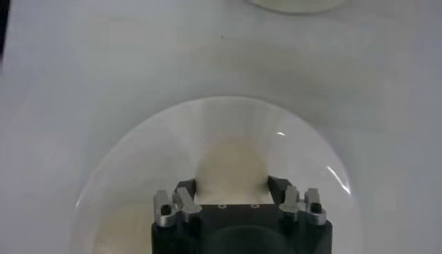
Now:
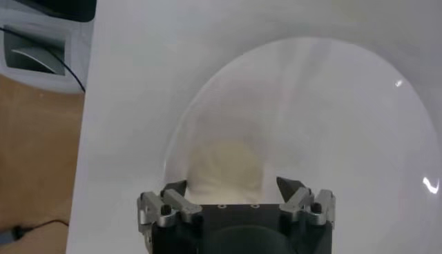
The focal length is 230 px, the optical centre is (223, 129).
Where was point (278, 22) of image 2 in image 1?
[193, 77]
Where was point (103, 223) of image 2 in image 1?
out of view
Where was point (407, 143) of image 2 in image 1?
[332, 187]
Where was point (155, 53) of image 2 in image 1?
[65, 116]
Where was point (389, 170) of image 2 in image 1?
hidden
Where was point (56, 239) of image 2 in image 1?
out of view
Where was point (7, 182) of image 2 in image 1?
out of view
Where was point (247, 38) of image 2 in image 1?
[162, 95]
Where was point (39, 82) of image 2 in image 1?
out of view
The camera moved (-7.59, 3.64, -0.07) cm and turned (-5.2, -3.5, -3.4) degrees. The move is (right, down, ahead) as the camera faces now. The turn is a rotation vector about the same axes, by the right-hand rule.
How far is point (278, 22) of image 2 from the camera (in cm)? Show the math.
In image 1: (193, 77)
Lens distortion: small
Corrected for the turn = (193, 77) rotated by (5.2, 3.5, 3.4) degrees = (210, 54)
Parallax in x = 210 - 278 = -68 px
Pixels from centre = 210 - 223 = -13 px
Depth = (focal length · move right - pixels from centre · move ahead) / parallax = (230 · (-7.59) - (-13) · (-0.07)) / (-68) = (-1745.7 - 0.91) / (-68) = -1746.61 / (-68) = 25.7 cm
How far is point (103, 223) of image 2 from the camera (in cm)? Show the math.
In image 1: out of view, so can't triangulate
Estimated depth ≈ 25.2 cm
